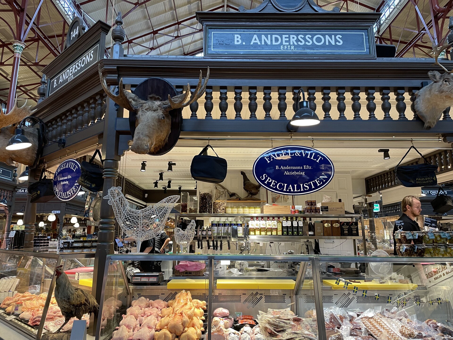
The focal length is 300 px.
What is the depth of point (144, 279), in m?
3.070
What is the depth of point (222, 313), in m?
2.750
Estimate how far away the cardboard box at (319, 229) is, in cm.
762.5
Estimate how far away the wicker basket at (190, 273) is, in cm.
349.6
